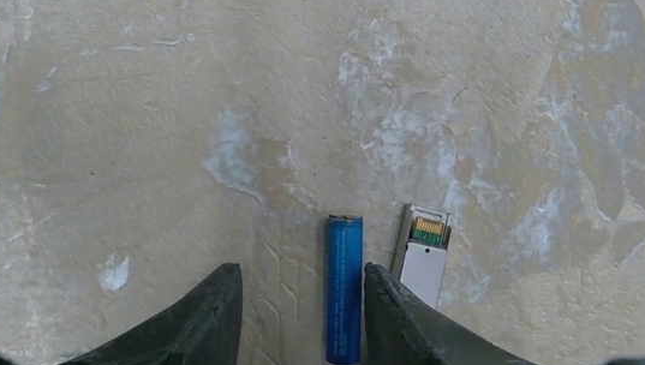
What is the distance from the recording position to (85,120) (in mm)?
145

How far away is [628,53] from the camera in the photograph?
0.584ft

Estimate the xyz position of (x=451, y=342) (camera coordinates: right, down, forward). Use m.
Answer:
(0.021, 0.027, 0.087)

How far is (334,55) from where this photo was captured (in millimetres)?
159

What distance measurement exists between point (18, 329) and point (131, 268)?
0.034 meters

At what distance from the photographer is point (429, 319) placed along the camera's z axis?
9.8 centimetres

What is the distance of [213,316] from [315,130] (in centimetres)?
7.5

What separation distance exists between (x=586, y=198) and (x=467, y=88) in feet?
0.181

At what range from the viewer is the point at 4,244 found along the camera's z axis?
141 mm

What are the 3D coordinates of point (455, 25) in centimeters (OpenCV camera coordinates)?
(4.2, -5.0, 16.6)

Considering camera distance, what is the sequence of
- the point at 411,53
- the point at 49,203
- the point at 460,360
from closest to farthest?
the point at 460,360 → the point at 49,203 → the point at 411,53

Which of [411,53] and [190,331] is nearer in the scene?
[190,331]

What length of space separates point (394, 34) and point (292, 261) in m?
0.076

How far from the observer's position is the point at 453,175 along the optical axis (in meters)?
0.166

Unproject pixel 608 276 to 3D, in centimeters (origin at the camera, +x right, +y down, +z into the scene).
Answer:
(9.6, 3.2, 17.6)

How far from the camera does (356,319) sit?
0.150m

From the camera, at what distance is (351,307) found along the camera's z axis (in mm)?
150

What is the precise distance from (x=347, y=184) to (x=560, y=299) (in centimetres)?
8.1

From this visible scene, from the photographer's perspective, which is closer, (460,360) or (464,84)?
(460,360)

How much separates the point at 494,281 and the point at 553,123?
0.182ft

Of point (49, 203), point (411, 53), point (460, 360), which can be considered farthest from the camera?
point (411, 53)

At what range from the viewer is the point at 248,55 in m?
0.154

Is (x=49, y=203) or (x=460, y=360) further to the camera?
(x=49, y=203)
